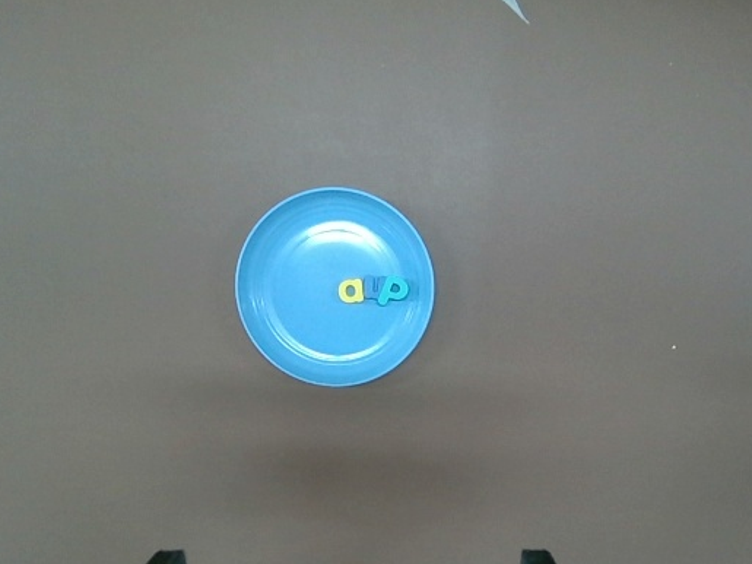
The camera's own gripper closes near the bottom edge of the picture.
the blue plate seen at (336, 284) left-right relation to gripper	left
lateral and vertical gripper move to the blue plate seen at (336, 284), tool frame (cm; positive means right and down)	(-4.7, -9.1)
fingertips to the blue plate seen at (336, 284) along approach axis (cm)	42.5
